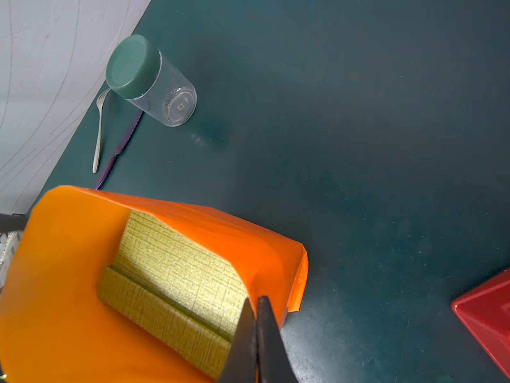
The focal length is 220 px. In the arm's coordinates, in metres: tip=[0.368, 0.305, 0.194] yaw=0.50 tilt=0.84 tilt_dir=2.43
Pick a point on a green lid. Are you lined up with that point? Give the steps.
Green lid: at (134, 65)
Spot straight below the gripper: (306, 282)
Offset right in the image ≈ -0.196 m
Offset up in the image ≈ 0.258 m
Image right, in the arm's axes = (cos(yaw), sin(yaw)) = (cos(0.50), sin(0.50)) = (0.878, 0.479)
Image up, in the arm's axes = (-sin(yaw), cos(yaw)) = (-0.479, 0.878)
Move = offset right × image right + offset up × image up = -0.196 × (0.878, 0.479) + 0.258 × (-0.479, 0.878) = (-0.296, 0.133) m
Goal = tip + move = (0.368, 0.305) + (-0.296, 0.133) = (0.072, 0.438) m
Distance to move = √((-0.296)² + 0.133²) = 0.325 m
Lined up (within 0.02 m)? 0.325 ≥ 0.02, so no
